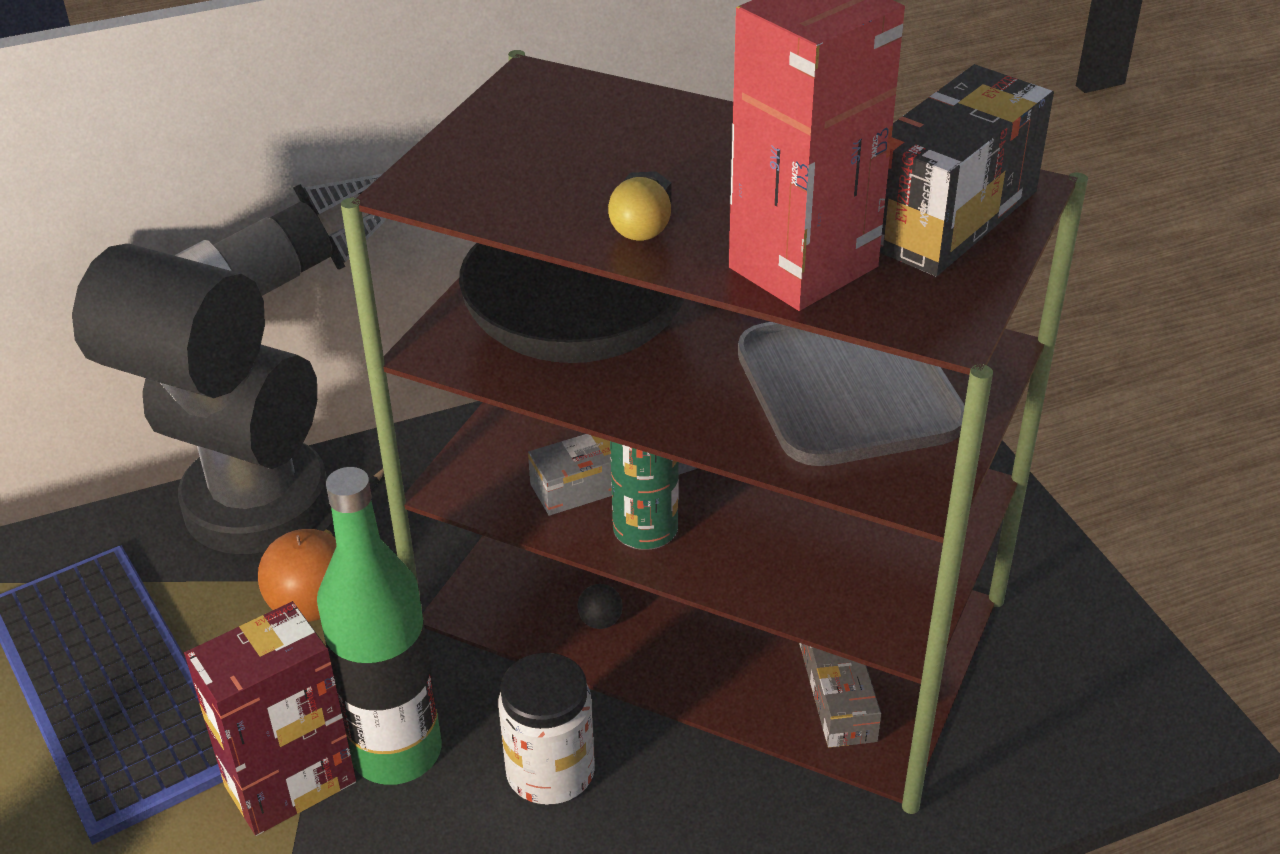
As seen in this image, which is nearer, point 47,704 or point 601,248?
point 601,248

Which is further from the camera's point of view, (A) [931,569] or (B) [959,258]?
(A) [931,569]

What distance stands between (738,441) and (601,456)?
0.606 feet

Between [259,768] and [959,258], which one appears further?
[259,768]

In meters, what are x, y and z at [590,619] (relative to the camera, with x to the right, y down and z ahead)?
(-0.043, 0.168, 1.386)

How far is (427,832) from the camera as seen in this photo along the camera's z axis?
125.4 cm

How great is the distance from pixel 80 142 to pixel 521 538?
23.69 inches

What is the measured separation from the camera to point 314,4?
1.504m

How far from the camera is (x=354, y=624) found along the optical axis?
116.7 cm

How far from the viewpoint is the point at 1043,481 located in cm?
247.2

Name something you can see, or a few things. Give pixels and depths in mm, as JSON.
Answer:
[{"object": "tray", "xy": [845, 396], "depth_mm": 1183}]

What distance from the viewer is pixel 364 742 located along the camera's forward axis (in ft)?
4.128

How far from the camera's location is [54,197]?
4.996 ft

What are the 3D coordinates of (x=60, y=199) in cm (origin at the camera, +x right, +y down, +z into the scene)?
(-55.8, -21.9, 152.6)

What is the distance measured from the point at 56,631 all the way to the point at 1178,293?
6.918 feet

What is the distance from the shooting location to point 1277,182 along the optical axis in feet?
10.220

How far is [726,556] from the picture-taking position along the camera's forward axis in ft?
4.161

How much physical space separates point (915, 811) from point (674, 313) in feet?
1.446
